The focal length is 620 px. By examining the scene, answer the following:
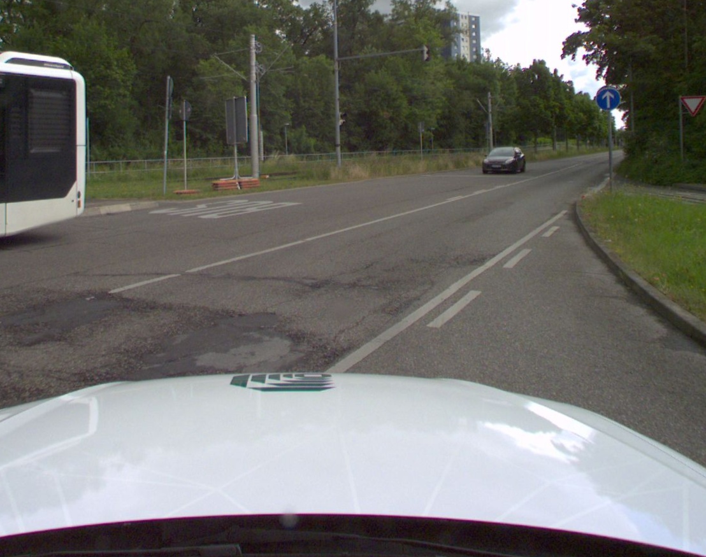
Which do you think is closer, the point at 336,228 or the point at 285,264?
the point at 285,264

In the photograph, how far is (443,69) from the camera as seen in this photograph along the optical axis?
256 feet

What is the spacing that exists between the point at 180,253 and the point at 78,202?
7.83 ft

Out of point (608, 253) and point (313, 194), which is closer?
point (608, 253)

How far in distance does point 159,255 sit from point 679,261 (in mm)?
6526

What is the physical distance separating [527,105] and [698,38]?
38.9 meters

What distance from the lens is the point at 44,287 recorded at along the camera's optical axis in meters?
6.82

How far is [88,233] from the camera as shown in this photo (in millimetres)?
11123

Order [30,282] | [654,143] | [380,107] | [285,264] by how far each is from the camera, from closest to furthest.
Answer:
[30,282]
[285,264]
[654,143]
[380,107]

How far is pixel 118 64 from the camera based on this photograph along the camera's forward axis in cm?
4128

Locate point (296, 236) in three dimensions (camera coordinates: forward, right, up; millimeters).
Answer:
(10800, -1021, 721)

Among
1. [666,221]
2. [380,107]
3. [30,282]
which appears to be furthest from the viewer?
[380,107]

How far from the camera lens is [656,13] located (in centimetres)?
3107

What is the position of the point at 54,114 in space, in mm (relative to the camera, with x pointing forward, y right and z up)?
(9439, -4975, 2599)

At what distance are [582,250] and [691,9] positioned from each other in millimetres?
25626

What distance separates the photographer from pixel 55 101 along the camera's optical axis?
9.37 meters

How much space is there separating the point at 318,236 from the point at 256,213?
3.87 metres

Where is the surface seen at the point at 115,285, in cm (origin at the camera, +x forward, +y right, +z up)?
(693, -272, -9)

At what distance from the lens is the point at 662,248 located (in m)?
8.48

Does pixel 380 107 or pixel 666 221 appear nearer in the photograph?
pixel 666 221

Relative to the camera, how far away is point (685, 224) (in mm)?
10602

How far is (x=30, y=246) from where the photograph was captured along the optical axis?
966 centimetres

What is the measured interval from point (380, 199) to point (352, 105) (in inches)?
1967
